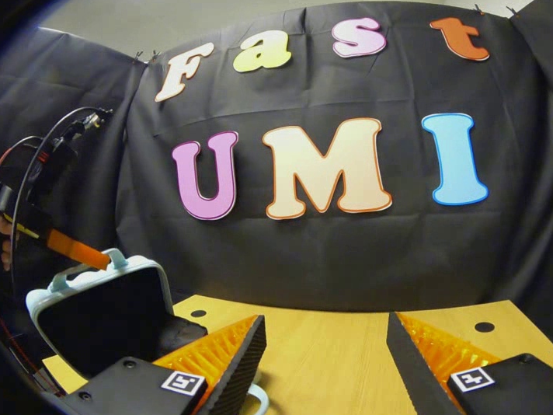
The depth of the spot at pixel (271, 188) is 79 cm.
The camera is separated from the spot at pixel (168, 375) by 7 cm.
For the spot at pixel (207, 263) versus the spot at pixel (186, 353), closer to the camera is the spot at pixel (186, 353).
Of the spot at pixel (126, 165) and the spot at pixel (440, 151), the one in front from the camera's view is the spot at pixel (440, 151).
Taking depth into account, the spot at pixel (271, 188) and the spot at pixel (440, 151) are 54 cm apart.
